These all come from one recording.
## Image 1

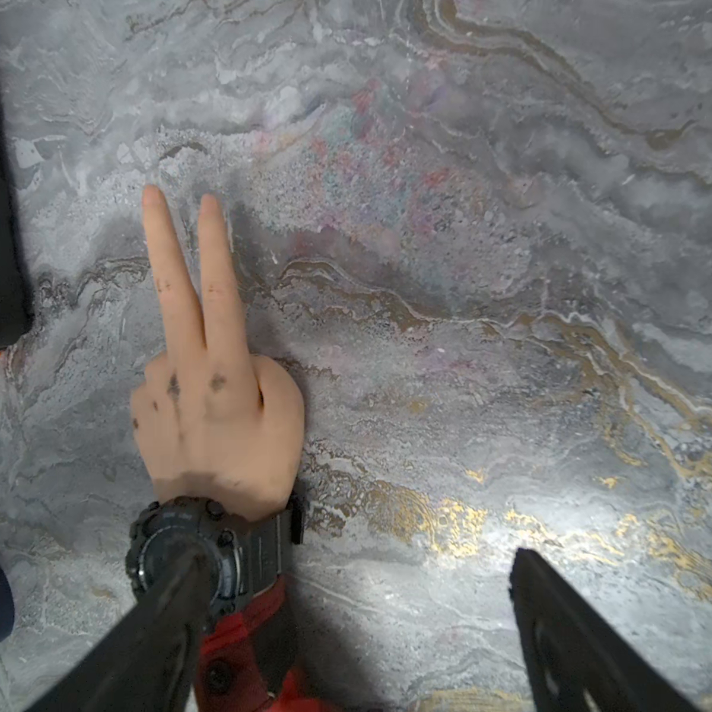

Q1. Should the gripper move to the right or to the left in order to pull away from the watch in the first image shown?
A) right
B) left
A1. A) right

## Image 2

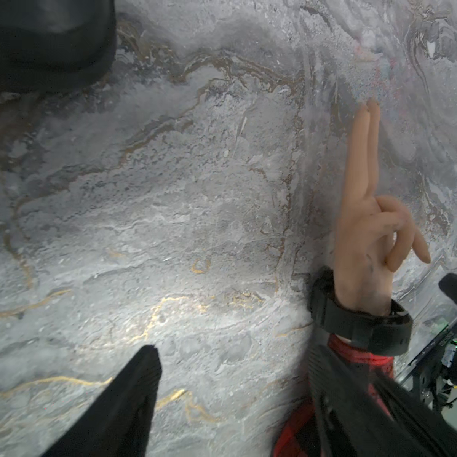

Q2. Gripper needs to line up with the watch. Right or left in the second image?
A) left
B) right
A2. B) right

